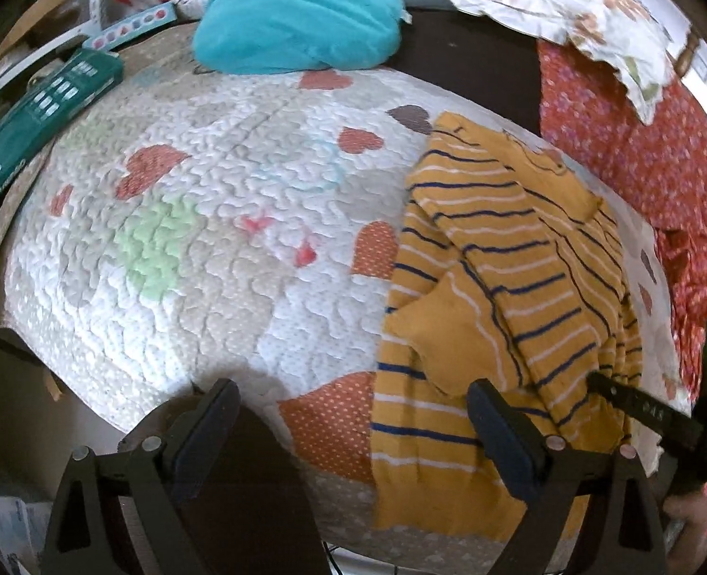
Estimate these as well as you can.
Point <407, 207> vs the quilted heart-print mat located at <205, 245>, which is nearer the lens? Answer in JSON. Answer: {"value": "quilted heart-print mat located at <205, 245>"}
Quick one: how much further out is point <516, 125> than point <484, 362>, in inches? Answer in JSON. Answer: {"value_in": 11.1}
When you look at this picture and think about how far things are from the camera, which would you say is nearer, point <499, 82> or point <452, 410>? Answer in JSON. Answer: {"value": "point <452, 410>"}
Point <272, 429> is how far from the camera, in inches? Answer in JSON. Answer: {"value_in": 7.7}
